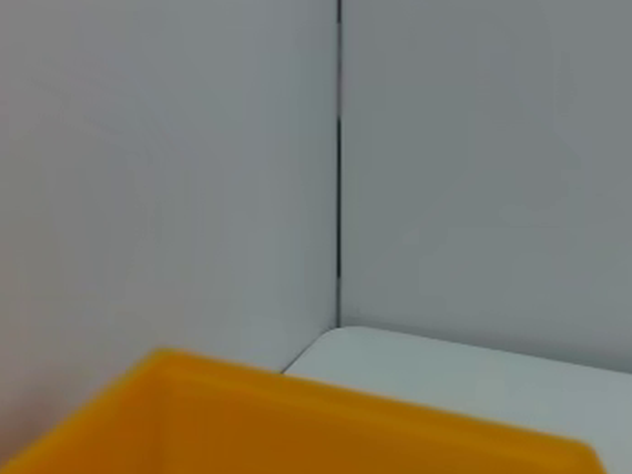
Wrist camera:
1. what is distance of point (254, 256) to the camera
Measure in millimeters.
663 millimeters
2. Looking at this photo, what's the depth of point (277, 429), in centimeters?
45.4 centimeters
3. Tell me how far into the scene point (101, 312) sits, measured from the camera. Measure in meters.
0.516 meters
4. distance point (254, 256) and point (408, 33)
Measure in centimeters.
17.9 centimeters
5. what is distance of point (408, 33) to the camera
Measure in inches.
28.3 inches
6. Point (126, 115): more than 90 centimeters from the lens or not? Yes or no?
no
